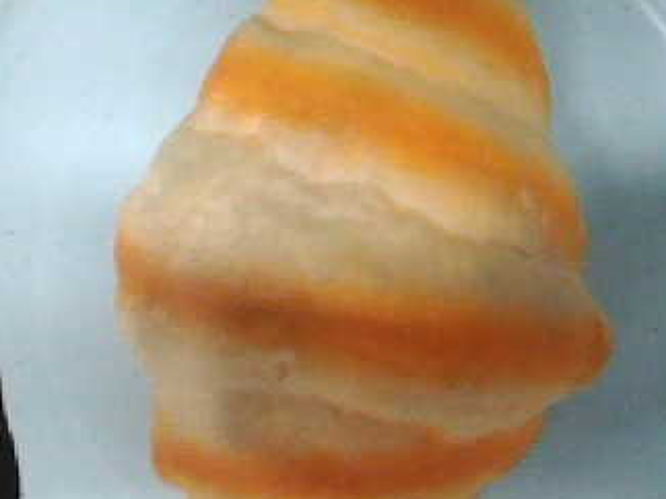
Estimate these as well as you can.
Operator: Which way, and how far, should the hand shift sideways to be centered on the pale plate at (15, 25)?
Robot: 2.5 inches left
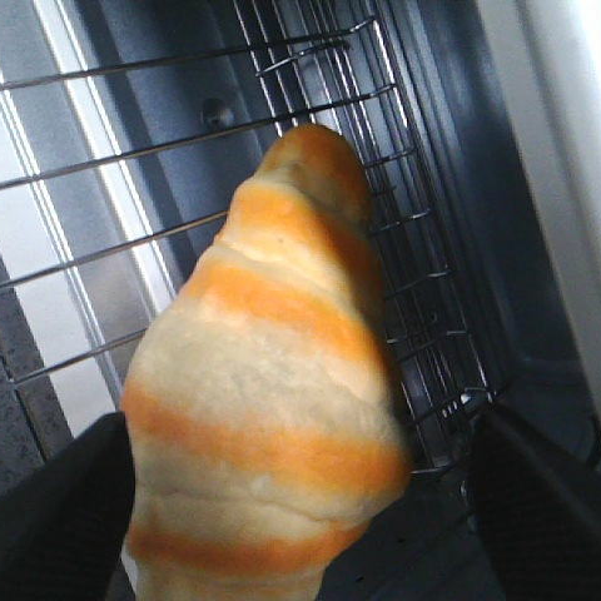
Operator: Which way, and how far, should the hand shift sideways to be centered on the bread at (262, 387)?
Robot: 0.5 inches left
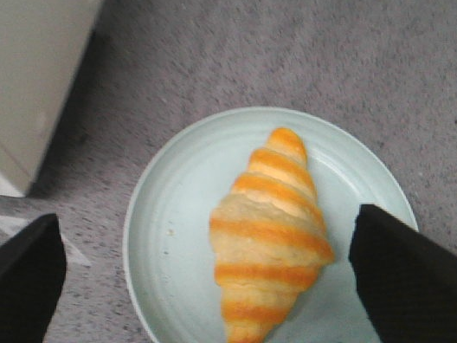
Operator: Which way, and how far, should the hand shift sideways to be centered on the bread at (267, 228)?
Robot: 1.5 inches right
